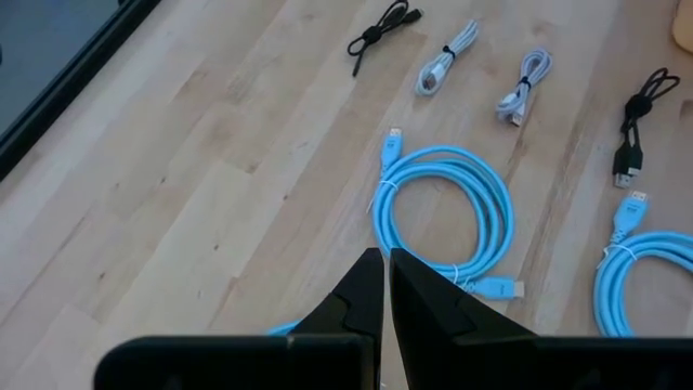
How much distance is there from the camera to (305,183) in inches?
14.44

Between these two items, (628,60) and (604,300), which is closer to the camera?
(604,300)

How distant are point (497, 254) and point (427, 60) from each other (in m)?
0.235

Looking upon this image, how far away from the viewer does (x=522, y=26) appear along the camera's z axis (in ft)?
1.366

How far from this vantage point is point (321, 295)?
329 millimetres

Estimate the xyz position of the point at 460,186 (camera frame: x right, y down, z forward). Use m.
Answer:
(0.112, -0.012, 0.352)

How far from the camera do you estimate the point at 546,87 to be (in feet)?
1.272

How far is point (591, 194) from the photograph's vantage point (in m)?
0.345

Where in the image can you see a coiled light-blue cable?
(444, 221)

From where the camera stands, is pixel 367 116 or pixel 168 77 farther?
pixel 168 77

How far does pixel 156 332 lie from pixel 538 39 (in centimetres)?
51.7

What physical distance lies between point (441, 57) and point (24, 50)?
2.037 m

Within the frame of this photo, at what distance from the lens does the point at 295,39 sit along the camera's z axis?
43.1 cm

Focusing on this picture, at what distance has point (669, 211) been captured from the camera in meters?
0.335

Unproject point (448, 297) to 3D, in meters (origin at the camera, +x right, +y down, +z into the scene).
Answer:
(0.021, 0.020, 0.072)

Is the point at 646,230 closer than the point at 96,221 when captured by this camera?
Yes

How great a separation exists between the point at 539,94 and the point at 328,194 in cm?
25.8

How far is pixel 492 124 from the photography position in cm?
37.7
